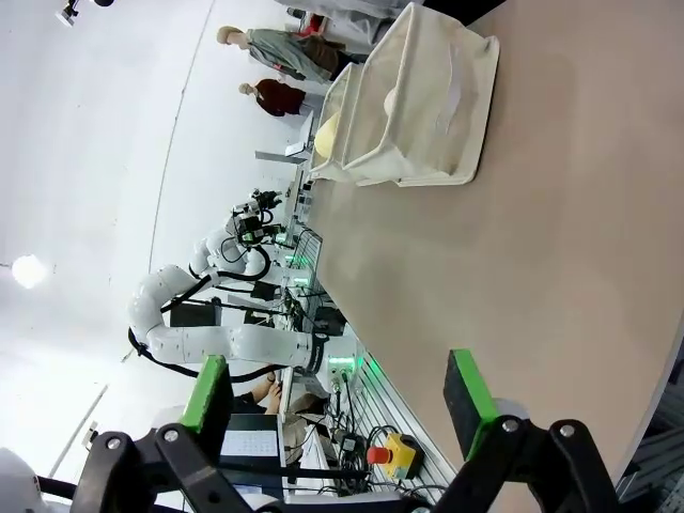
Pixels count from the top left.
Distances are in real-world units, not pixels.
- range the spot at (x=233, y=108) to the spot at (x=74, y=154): 2.20 m
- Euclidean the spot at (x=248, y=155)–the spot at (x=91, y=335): 3.07 m
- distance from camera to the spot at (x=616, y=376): 0.23 m
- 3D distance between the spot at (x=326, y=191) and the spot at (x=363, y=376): 1.70 m
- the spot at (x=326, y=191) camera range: 2.58 m
